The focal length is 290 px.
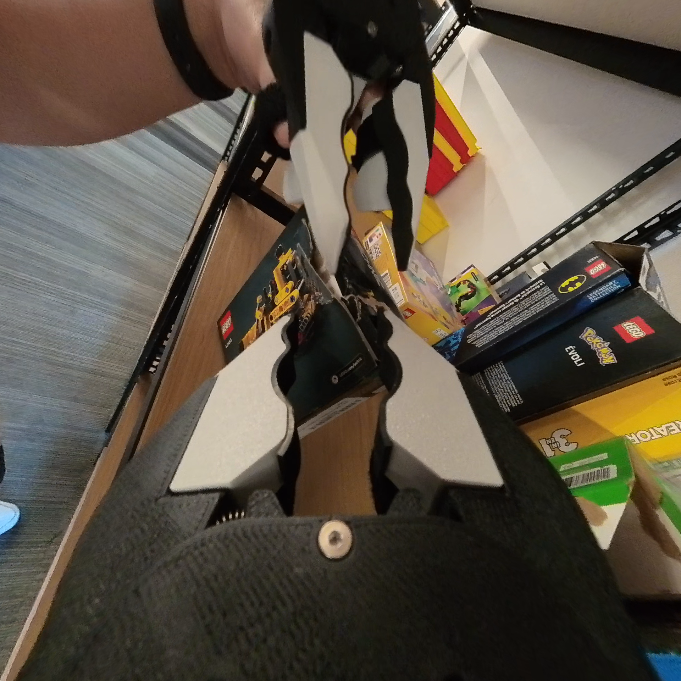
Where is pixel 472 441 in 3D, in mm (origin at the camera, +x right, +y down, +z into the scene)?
(33, 25, 72)

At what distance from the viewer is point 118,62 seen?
0.184 meters

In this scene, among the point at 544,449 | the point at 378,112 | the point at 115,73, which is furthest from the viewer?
the point at 544,449

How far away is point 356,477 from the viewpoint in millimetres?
271

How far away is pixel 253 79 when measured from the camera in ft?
0.568

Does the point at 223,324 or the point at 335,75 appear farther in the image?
the point at 223,324

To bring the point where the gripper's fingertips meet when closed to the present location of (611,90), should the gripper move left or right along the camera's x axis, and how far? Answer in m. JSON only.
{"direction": "right", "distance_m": 0.621}

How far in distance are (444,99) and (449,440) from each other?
1045 mm

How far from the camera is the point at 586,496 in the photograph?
151 millimetres

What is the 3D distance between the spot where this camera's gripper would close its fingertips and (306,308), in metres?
0.022

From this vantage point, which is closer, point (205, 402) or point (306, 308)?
point (205, 402)

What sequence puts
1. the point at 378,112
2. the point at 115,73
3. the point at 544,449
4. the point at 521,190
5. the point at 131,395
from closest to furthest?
1. the point at 378,112
2. the point at 115,73
3. the point at 544,449
4. the point at 131,395
5. the point at 521,190

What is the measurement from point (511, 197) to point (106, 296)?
172.2cm

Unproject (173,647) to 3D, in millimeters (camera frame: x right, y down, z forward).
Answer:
(-23, 42, 39)

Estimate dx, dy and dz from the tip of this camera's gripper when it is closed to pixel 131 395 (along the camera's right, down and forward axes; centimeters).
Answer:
(-46.7, 13.6, 48.7)

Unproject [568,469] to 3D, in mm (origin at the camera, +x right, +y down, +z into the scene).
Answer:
(152, 86, 190)

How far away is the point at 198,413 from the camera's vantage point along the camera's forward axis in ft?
0.263

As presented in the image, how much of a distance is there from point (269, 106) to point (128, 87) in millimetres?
130

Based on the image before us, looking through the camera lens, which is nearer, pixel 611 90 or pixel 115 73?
pixel 115 73

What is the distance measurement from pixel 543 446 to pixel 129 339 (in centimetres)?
160.5

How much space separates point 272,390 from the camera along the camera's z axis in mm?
87

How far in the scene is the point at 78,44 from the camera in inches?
6.89

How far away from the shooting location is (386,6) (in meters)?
0.142

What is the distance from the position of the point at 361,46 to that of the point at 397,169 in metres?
0.057

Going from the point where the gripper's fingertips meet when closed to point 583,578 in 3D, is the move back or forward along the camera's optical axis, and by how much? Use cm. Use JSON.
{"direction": "back", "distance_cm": 10.5}

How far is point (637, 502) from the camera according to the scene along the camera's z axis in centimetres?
18.4

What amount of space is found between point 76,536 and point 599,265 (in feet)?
3.065
